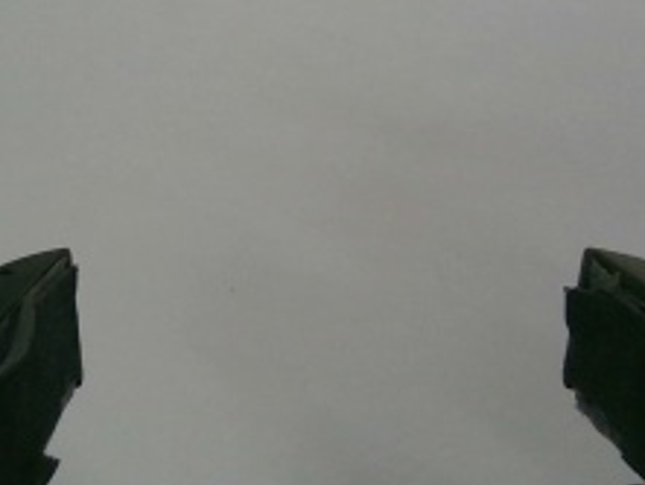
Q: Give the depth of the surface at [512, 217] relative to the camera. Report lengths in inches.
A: 8.1 inches
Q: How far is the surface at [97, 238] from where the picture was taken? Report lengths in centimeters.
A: 23.1 centimeters
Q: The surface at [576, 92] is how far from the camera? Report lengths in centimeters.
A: 22.9 centimeters
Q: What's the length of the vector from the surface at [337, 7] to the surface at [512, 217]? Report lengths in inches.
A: 5.1 inches
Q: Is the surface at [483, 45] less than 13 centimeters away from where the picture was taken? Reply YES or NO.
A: NO
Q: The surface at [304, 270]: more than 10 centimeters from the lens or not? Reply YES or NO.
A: YES
